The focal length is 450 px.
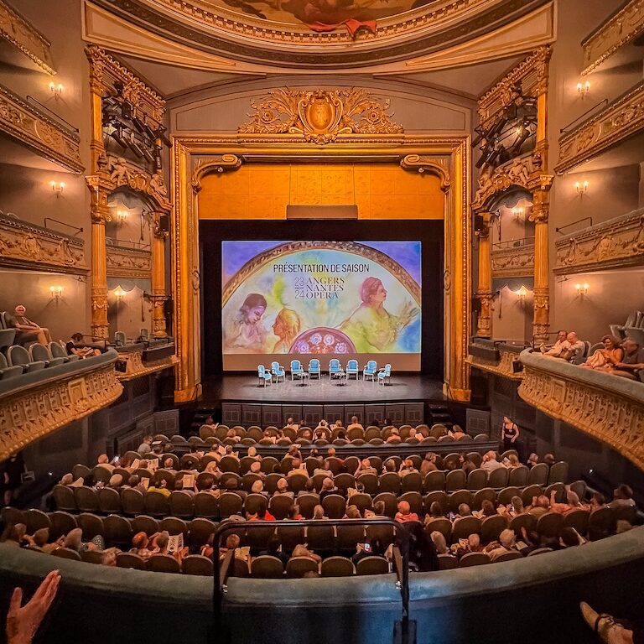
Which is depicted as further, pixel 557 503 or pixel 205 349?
pixel 205 349

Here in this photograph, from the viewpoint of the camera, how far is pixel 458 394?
14.2 metres

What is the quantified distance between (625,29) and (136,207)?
42.0ft

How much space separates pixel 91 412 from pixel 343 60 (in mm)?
12045

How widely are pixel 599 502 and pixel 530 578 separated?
4329 mm

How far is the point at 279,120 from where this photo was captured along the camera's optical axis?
14.5m

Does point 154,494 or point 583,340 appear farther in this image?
point 583,340

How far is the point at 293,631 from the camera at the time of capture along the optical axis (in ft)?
9.41

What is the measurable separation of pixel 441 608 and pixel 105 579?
2.22m

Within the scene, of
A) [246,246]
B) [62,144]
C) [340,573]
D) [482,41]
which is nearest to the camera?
[340,573]

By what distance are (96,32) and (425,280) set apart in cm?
1209

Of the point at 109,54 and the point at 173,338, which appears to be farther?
the point at 173,338

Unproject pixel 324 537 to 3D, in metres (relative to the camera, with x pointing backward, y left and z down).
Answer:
(-5.52, -0.04, 2.64)

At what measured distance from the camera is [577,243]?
991 cm

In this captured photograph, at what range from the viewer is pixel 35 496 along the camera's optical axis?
7.90 metres

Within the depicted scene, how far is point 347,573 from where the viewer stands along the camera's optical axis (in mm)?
4410

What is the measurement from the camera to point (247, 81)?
47.0ft

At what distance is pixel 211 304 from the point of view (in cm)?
1638

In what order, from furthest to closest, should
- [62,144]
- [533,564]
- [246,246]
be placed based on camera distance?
[246,246], [62,144], [533,564]

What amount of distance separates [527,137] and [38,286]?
12.9m

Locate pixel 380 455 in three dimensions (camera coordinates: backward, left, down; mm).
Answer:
(-9031, -1164, 2671)

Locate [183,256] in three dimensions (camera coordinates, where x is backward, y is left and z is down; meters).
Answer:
(-14.52, 4.46, -2.11)

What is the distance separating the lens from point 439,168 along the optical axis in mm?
14852
